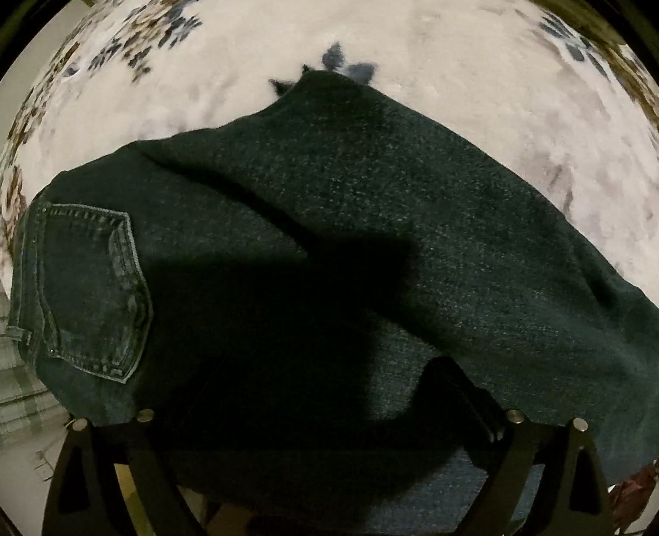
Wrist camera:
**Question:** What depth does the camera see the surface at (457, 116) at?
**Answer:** It's about 211 mm away.

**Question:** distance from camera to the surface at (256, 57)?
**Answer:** Approximately 234 mm.

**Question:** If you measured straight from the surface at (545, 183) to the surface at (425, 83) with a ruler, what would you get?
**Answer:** Around 160 mm.

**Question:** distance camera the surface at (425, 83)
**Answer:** Approximately 216 mm.

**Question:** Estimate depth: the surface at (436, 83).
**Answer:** I'd estimate 214 mm.

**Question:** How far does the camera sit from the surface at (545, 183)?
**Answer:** Approximately 192 mm.

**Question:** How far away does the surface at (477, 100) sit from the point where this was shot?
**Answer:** Roughly 208 mm from the viewpoint.

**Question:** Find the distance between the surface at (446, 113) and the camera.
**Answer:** Roughly 213 mm.

